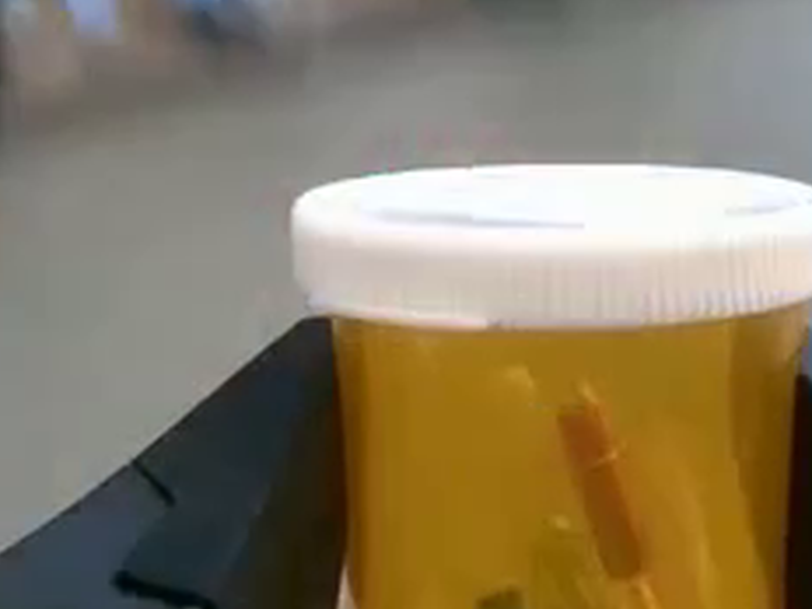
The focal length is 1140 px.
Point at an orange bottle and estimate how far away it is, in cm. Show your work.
Pixel: (568, 488)
Endpoints: (348, 493), (785, 493)
Apparent size = 785 - 348 = 437 px
True size ≈ 3.4 cm
Depth = focal length · true size / apparent size = 1140 · 3.4 / 437 = 8.9 cm
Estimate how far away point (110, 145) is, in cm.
65.3
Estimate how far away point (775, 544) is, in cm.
8.9
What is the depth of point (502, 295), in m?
0.080
